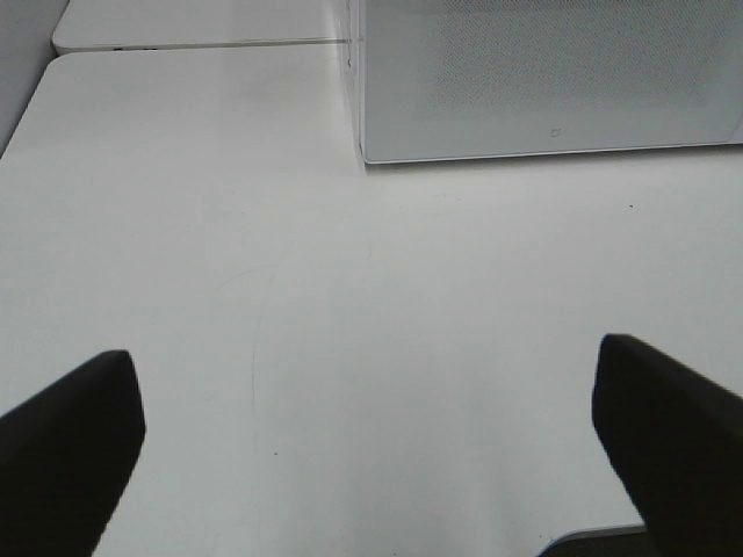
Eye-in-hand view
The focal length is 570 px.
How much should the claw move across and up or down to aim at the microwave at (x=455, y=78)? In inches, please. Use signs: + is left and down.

[-3.0, -1.6]

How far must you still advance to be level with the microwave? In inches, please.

15.3

